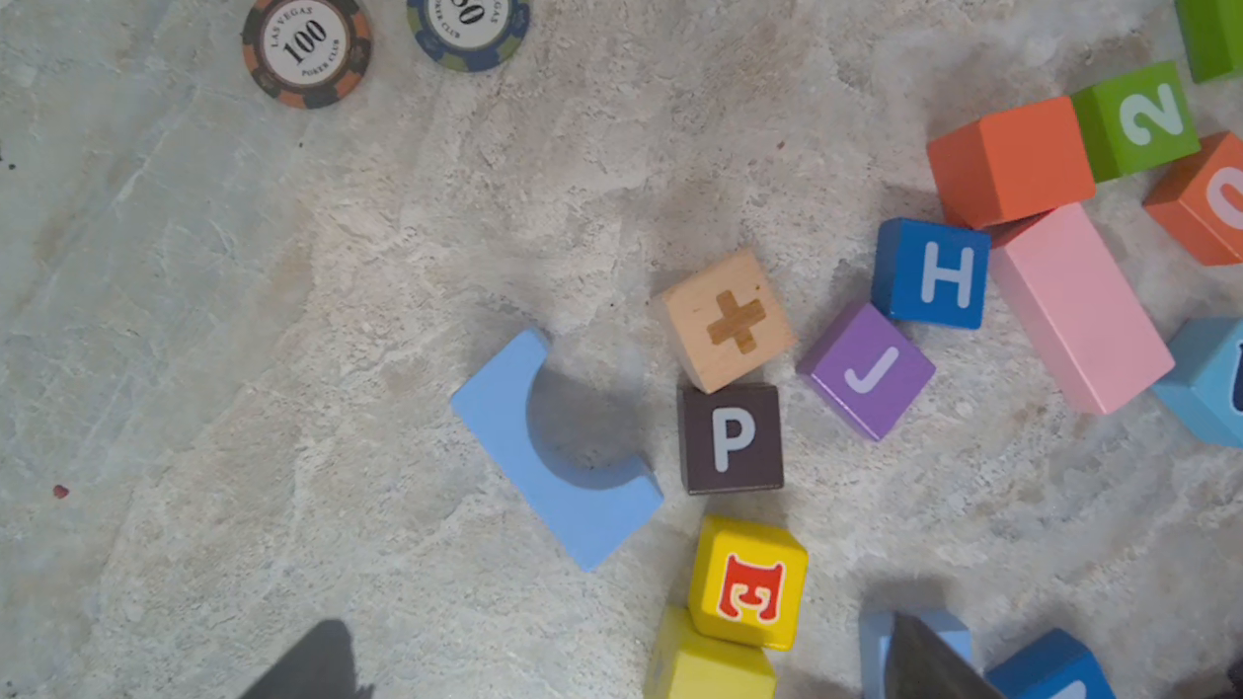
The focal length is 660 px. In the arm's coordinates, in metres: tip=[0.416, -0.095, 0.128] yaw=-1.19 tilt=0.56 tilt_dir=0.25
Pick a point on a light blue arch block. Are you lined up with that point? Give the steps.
Light blue arch block: pixel (596, 506)
Where the gripper would land: (599, 490)
Offset right in the picture ~ -0.001 m
Offset up in the picture ~ -0.004 m
Picture right, in the arm's axes = (cos(yaw), sin(yaw)) = (cos(-1.19), sin(-1.19)) = (0.372, -0.928)
Picture up, in the arm's axes = (-sin(yaw), cos(yaw)) = (0.928, 0.372)
Move = offset right * picture right + offset up * picture up = -0.001 * (0.372, -0.928) + (-0.004) * (0.928, 0.372) = (-0.004, -0.001) m
Goal = tip + move = (0.416, -0.095) + (-0.004, -0.001) = (0.412, -0.096) m
Length of the move = sqrt((-0.004)**2 + (-0.001)**2) = 0.004 m
Lined up (within 0.02 m)? 0.004 < 0.02, so yes
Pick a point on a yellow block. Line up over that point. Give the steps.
Yellow block: pixel (708, 679)
Where the gripper would land: (599, 490)
Offset right in the picture ~ 0.030 m
Offset up in the picture ~ -0.048 m
Picture right, in the arm's axes = (cos(yaw), sin(yaw)) = (cos(-1.19), sin(-1.19)) = (0.372, -0.928)
Picture up, in the arm's axes = (-sin(yaw), cos(yaw)) = (0.928, 0.372)
Move = offset right * picture right + offset up * picture up = 0.030 * (0.372, -0.928) + (-0.048) * (0.928, 0.372) = (-0.033, -0.046) m
Goal = tip + move = (0.416, -0.095) + (-0.033, -0.046) = (0.383, -0.141) m
Length of the move = sqrt((-0.033)**2 + (-0.046)**2) = 0.057 m
Already lined up (within 0.02 m)? 0.057 >= 0.02, so no
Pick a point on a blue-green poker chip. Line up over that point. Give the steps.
Blue-green poker chip: pixel (471, 0)
Where the gripper would land: (599, 490)
Offset right in the picture ~ -0.041 m
Offset up in the picture ~ 0.140 m
Picture right, in the arm's axes = (cos(yaw), sin(yaw)) = (cos(-1.19), sin(-1.19)) = (0.372, -0.928)
Picture up, in the arm's axes = (-sin(yaw), cos(yaw)) = (0.928, 0.372)
Move = offset right * picture right + offset up * picture up = -0.041 * (0.372, -0.928) + 0.140 * (0.928, 0.372) = (0.115, 0.090) m
Goal = tip + move = (0.416, -0.095) + (0.115, 0.090) = (0.531, -0.005) m
Length of the move = sqrt(0.115**2 + 0.090**2) = 0.146 m
Already lined up (within 0.02 m)? 0.146 >= 0.02, so no
